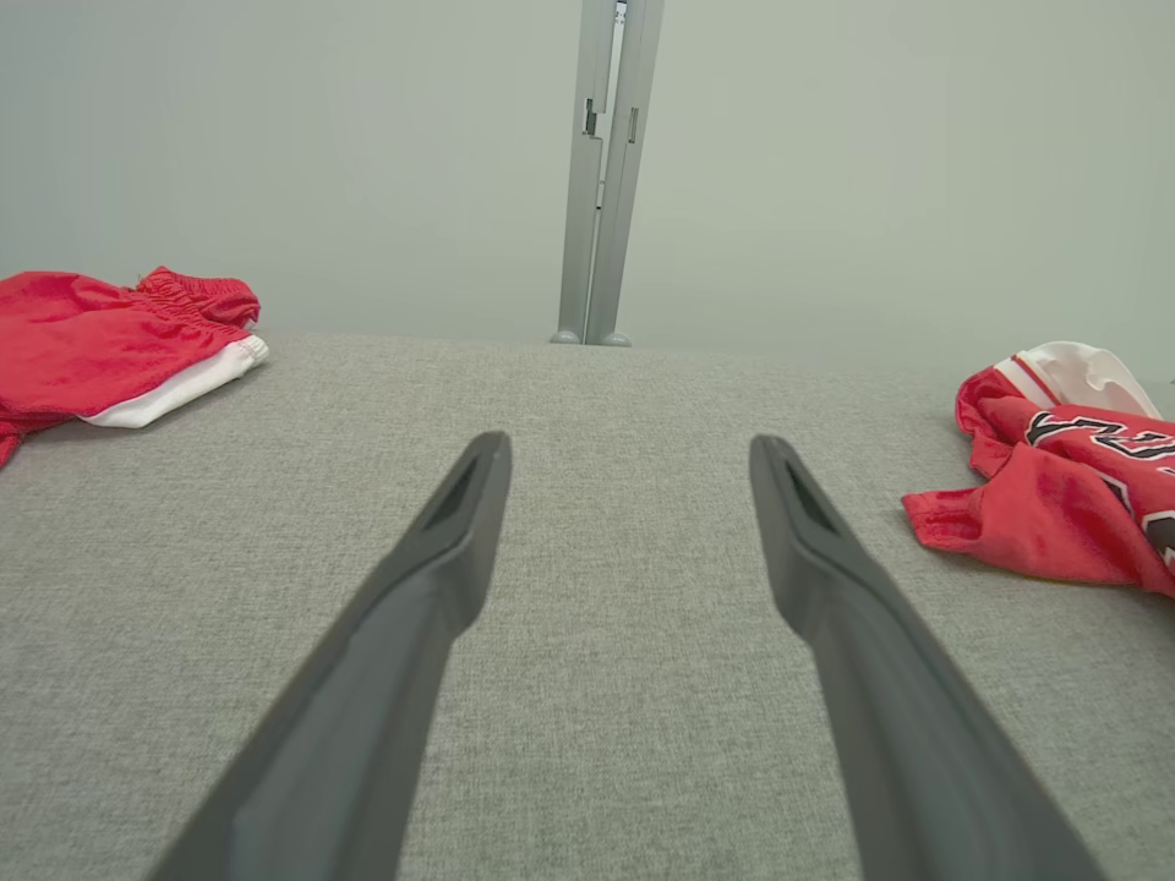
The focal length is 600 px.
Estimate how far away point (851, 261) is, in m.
0.75
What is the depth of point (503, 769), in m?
0.17
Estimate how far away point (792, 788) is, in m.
0.18
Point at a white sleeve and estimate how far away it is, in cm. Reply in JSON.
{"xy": [196, 381], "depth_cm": 30.4}
